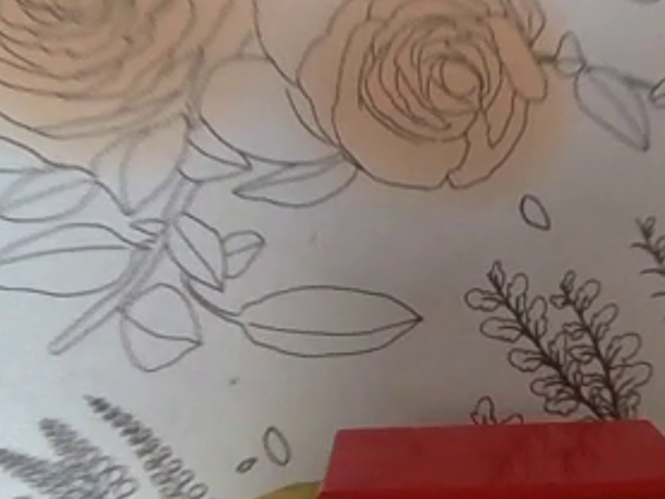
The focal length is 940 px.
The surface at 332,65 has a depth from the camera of 11.0 centimetres.
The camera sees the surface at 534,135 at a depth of 10.9 centimetres.
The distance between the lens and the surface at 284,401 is 11.3 centimetres.
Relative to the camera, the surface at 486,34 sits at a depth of 10.9 centimetres.
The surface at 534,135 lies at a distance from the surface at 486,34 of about 1.3 centimetres.
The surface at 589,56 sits 10.8 centimetres from the camera.
